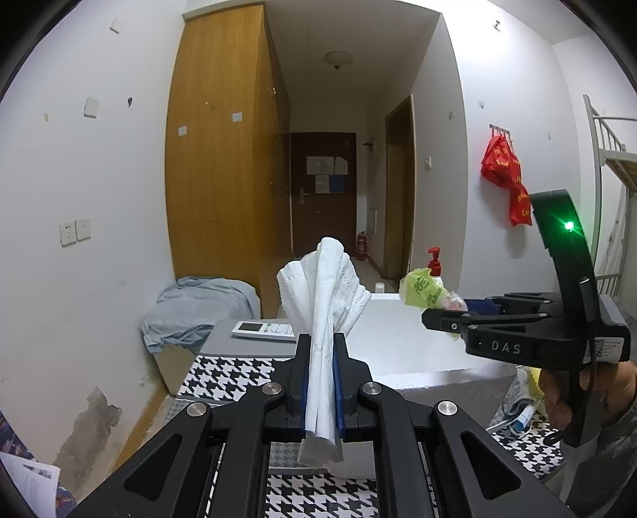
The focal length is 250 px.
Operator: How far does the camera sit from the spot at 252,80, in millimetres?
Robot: 1062 mm
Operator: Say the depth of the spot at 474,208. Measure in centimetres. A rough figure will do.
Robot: 126 cm
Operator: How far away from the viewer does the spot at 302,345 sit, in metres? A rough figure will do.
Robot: 0.10 m
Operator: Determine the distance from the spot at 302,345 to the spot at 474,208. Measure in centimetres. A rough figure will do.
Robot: 157 cm
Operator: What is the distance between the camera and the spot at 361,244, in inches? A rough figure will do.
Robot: 151 in
